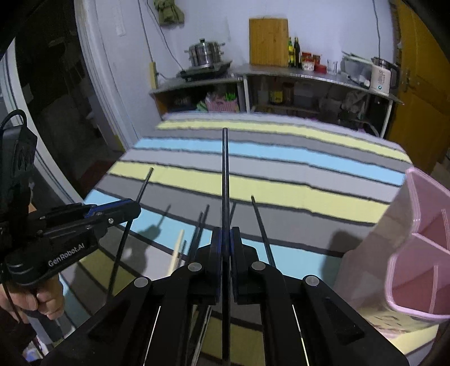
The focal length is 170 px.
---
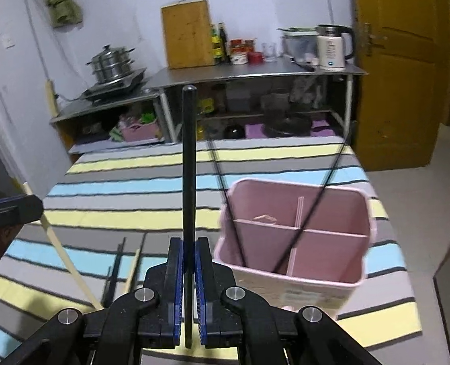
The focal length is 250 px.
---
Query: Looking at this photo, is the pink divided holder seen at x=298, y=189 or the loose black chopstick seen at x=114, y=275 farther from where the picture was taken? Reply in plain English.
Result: In this photo, of the pink divided holder seen at x=298, y=189 and the loose black chopstick seen at x=114, y=275, the more distant one is the loose black chopstick.
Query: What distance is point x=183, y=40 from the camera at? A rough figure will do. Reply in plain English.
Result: The distance between the lens and point x=183, y=40 is 137 cm.
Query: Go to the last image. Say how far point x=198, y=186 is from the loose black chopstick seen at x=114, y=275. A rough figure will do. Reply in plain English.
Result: The vector from point x=198, y=186 to the loose black chopstick seen at x=114, y=275 has a length of 24 cm.
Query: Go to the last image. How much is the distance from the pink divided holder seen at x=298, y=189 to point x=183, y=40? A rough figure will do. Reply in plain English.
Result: Measured in 3D, the distance from the pink divided holder seen at x=298, y=189 to point x=183, y=40 is 146 cm.
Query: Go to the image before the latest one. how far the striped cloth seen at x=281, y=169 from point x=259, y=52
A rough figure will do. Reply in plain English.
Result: The vector from the striped cloth seen at x=281, y=169 to point x=259, y=52 has a length of 130 cm.
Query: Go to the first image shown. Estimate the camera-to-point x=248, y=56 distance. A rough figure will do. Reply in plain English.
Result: The camera sees point x=248, y=56 at a depth of 113 cm.
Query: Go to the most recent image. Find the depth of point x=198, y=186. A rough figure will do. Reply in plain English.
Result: Seen from the camera, point x=198, y=186 lies at a depth of 49 cm.
